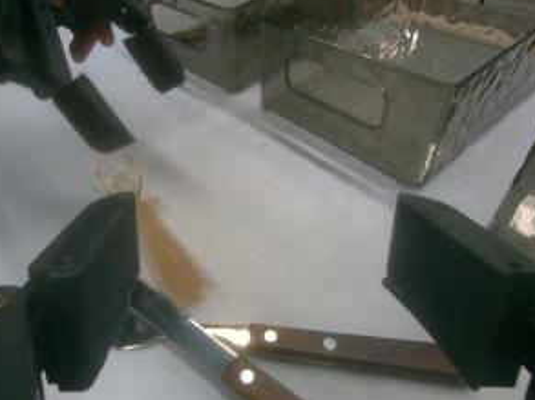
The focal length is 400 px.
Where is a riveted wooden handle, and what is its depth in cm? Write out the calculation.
Pixel: (178, 273)
Edge pixels: (153, 259), (180, 245)
Apparent size = √((180 - 153)² + (259 - 245)²) = 30 px
Real size ≈ 1.7 cm
Depth = focal length × real size / apparent size = 400 × 1.7 / 30 = 22.7 cm
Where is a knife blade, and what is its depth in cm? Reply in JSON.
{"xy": [252, 386], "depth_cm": 16.6}
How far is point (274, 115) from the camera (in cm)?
33.4
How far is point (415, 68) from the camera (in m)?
0.374
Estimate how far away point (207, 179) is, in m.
0.280
